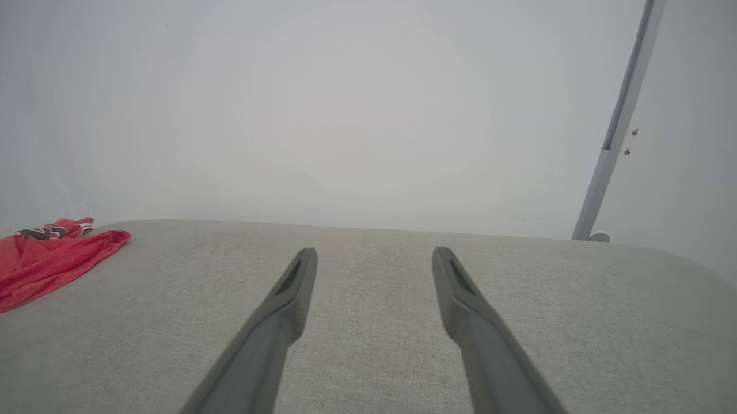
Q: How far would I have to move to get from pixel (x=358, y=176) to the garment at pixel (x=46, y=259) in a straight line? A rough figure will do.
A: Straight line: 50 centimetres.
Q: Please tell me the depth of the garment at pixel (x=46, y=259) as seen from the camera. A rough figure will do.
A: The depth is 39 centimetres.
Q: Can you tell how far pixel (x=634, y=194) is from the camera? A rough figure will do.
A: It's roughly 59 centimetres from the lens.
